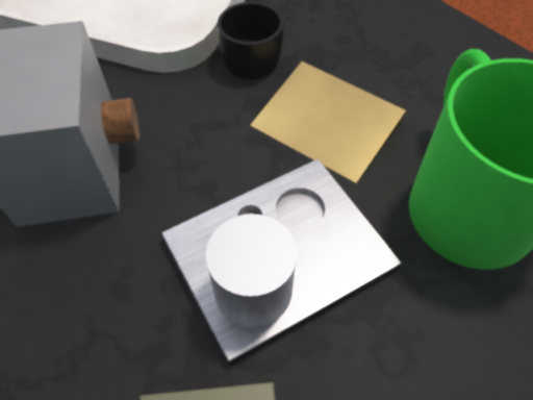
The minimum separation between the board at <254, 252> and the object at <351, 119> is 4 millimetres.
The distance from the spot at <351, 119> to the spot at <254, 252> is 163 millimetres.
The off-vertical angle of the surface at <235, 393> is 88°.
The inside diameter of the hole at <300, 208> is 33 millimetres.
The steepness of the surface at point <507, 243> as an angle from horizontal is 88°.
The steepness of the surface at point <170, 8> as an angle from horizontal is 0°.
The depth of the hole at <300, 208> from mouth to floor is 6 millimetres.
